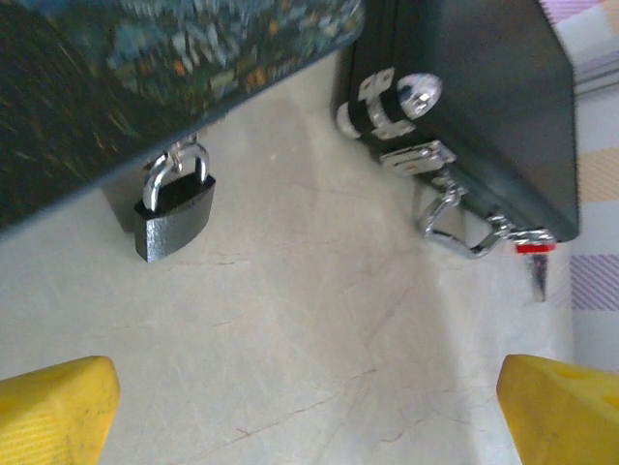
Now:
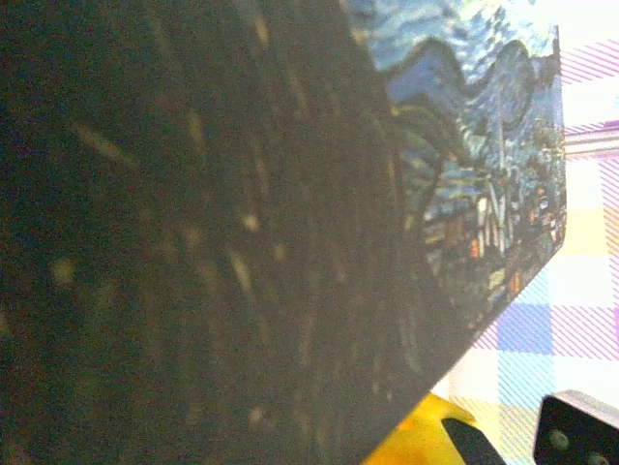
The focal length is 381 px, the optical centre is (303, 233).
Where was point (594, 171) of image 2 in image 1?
out of view
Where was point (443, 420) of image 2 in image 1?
on the gripper
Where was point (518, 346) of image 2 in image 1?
out of view
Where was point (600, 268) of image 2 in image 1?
out of view
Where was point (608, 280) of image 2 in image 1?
out of view
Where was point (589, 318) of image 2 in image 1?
out of view
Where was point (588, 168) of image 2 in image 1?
out of view
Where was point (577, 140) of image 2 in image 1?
out of view
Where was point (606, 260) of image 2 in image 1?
out of view
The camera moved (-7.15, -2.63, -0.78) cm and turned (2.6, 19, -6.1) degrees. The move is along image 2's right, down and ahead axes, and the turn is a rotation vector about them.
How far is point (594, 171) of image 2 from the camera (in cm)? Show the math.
In image 1: out of view, so can't triangulate
Depth by eye ~ 69.3 cm
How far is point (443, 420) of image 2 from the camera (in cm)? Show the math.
In image 1: it moves with the camera, so can't triangulate
Depth by eye ~ 6.3 cm
